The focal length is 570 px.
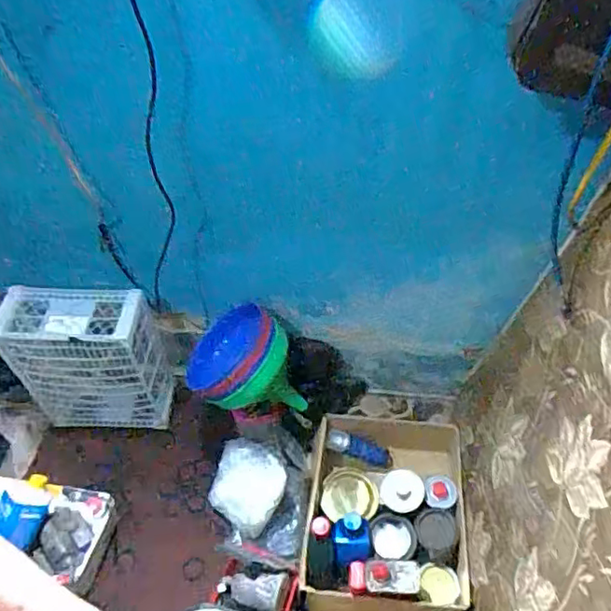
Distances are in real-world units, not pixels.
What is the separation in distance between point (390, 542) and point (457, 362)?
18.40 inches

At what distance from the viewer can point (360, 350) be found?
149.3 cm

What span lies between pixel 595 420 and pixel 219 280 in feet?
2.785

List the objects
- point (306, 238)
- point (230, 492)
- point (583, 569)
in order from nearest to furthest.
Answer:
point (583, 569) < point (306, 238) < point (230, 492)

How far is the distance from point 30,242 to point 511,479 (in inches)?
44.03

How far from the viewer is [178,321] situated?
4.765ft

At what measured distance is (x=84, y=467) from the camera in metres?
1.522

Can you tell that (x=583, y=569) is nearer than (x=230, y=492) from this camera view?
Yes

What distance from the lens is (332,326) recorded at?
143.1 cm

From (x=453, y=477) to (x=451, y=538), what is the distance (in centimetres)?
14.9

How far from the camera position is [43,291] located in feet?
4.395

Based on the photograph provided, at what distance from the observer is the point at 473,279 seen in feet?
4.010

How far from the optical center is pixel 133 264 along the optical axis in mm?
1320

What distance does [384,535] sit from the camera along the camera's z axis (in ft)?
4.266

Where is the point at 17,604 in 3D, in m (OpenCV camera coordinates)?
(-0.187, 0.195, 0.395)

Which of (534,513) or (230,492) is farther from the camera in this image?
(230,492)

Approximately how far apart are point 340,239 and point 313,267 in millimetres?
117

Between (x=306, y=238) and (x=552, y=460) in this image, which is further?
(x=306, y=238)

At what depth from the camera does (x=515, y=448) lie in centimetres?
109.0

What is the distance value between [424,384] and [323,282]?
1.497ft

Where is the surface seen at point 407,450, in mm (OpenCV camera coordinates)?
(256, 360, 1426)

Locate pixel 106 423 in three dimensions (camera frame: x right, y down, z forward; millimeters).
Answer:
(-516, 309, 1551)

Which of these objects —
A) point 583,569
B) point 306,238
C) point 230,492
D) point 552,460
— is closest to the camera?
point 583,569
